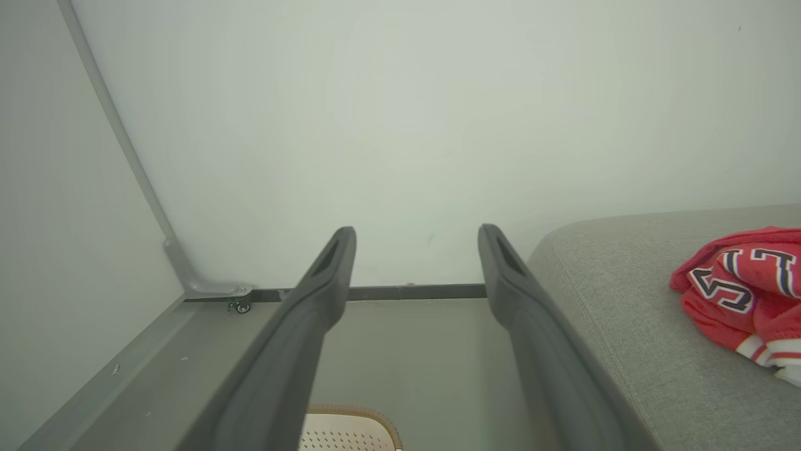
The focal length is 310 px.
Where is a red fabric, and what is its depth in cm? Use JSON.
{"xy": [738, 282], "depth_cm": 23.8}
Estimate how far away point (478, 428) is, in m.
0.608
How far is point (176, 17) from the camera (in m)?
0.660
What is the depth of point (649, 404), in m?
0.253
